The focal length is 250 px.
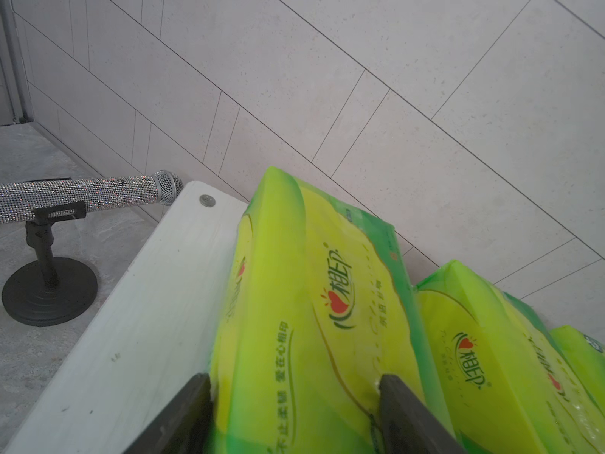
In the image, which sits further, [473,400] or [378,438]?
[473,400]

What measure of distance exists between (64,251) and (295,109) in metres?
0.477

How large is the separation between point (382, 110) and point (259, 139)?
0.189 meters

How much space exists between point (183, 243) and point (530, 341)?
236 millimetres

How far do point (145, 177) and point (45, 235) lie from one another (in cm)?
13.5

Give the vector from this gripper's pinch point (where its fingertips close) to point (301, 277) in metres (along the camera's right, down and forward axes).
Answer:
(0.002, -0.036, 0.008)

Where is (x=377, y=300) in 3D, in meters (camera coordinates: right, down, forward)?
(0.035, 0.032, 0.118)

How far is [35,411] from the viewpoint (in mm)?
88

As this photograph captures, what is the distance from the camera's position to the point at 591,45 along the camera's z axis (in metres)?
0.244

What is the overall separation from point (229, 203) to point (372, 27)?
0.820ft

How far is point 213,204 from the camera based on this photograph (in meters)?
0.200

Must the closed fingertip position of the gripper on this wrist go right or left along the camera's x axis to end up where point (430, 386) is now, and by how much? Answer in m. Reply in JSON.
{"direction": "right", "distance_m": 0.056}

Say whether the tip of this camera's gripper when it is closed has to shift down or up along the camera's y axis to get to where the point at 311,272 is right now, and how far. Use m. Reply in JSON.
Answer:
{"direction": "up", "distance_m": 0.038}

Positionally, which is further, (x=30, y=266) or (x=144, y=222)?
(x=144, y=222)

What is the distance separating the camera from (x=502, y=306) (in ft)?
0.583

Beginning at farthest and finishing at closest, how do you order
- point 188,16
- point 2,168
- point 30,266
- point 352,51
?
1. point 2,168
2. point 30,266
3. point 188,16
4. point 352,51

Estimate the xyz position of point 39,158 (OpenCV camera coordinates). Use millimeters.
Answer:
(-580, -140, 545)

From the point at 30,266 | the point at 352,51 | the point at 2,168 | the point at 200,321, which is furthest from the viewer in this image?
the point at 2,168

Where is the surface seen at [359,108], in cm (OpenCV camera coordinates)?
(7.2, -14.1, 33.8)

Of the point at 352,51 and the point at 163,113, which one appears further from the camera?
the point at 163,113

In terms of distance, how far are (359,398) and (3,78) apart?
2.940 ft

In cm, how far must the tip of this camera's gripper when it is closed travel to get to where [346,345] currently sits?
2.4

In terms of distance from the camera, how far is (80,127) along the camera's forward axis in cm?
57.0

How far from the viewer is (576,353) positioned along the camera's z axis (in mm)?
223

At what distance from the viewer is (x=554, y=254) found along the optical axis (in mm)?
326

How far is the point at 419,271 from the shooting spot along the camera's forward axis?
1.338ft

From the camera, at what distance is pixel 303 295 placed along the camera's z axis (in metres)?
0.095
